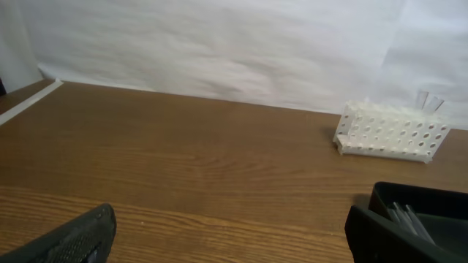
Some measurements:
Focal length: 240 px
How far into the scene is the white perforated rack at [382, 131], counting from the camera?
44 cm

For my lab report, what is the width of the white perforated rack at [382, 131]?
10 cm

